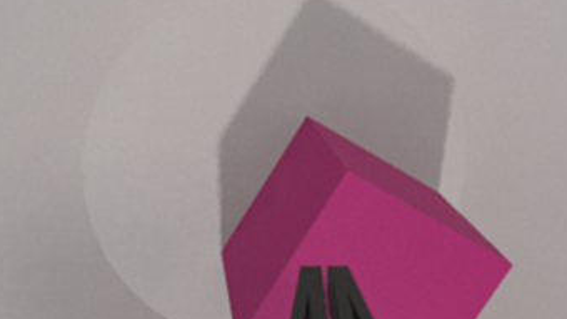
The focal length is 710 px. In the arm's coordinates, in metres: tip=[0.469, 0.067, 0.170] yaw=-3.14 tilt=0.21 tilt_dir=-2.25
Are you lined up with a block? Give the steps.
Block: at (369, 232)
Where the gripper would land: (261, 139)
Offset right in the picture: about 0.017 m
Offset up in the picture: about -0.008 m
Picture right, in the arm's axes = (cos(yaw), sin(yaw)) = (cos(-3.14), sin(-3.14)) = (-1.000, -0.002)
Picture up, in the arm's axes = (-sin(yaw), cos(yaw)) = (0.002, -1.000)
Move = offset right * picture right + offset up * picture up = 0.017 * (-1.000, -0.002) + (-0.008) * (0.002, -1.000) = (-0.017, 0.008) m
Goal = tip + move = (0.469, 0.067) + (-0.017, 0.008) = (0.452, 0.075) m
Distance to move = sqrt((-0.017)^2 + 0.008^2) = 0.019 m
Lined up (within 0.02 m)? 0.019 < 0.02, so yes
